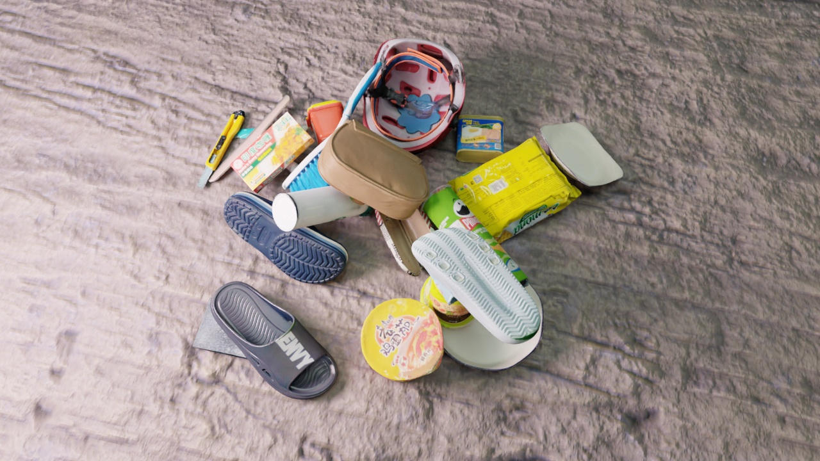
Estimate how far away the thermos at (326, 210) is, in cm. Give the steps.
Edges: (277, 226), (368, 206)
Real size across the line of sight ≈ 17.3 cm
Size in pixels = √((368 − 277)² + (226 − 206)²) = 93 px
Focal length ≈ 590 px
Distance = focal length × real size / size in pixels = 590 × 17.3 / 93 = 109.8 cm
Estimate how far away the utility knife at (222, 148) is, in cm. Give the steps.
Edges: (241, 110), (199, 188)
Real size across the line of sight ≈ 18.3 cm
Size in pixels = √((241 − 199)² + (188 − 110)²) = 89 px
Distance = focal length × real size / size in pixels = 590 × 18.3 / 89 = 121.3 cm
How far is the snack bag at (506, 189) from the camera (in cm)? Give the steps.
Edges: (472, 213), (558, 167)
Real size across the line of sight ≈ 18.9 cm
Size in pixels = √((558 − 472)² + (213 − 167)²) = 98 px
Distance = focal length × real size / size in pixels = 590 × 18.9 / 98 = 113.8 cm
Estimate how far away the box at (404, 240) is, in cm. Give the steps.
Edges: (377, 211), (411, 275)
Real size across the line of sight ≈ 13.9 cm
Size in pixels = √((411 − 377)² + (275 − 211)²) = 72 px
Distance = focal length × real size / size in pixels = 590 × 13.9 / 72 = 113.9 cm
